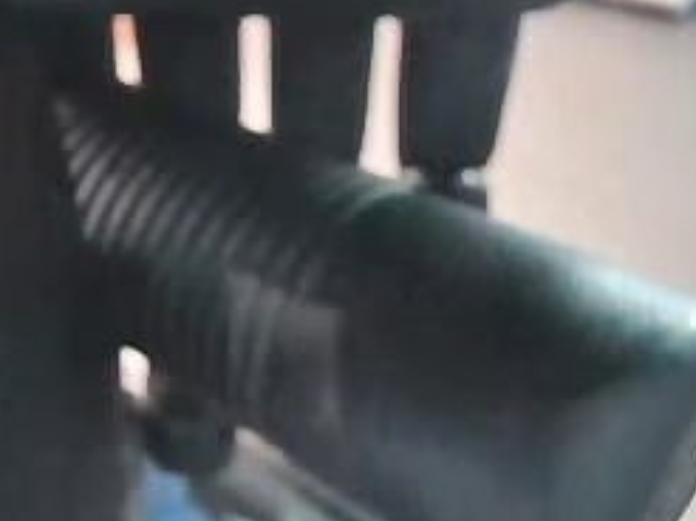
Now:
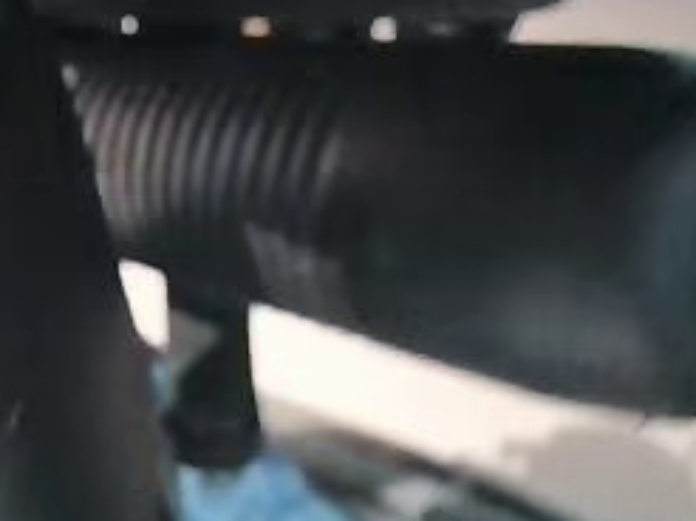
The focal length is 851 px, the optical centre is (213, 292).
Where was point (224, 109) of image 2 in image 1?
moved
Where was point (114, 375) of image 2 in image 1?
on the gripper
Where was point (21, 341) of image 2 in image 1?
on the gripper
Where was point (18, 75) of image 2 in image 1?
on the gripper
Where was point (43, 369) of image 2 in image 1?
on the gripper
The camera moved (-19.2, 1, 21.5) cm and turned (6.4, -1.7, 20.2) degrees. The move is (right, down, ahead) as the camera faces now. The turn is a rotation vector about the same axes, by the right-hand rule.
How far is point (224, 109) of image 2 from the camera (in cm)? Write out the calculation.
In image 1: it moved, so can't triangulate
Depth by eye ≈ 11.1 cm
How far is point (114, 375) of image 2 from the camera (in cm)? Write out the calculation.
In image 1: it moves with the camera, so can't triangulate
Depth by eye ≈ 8.8 cm
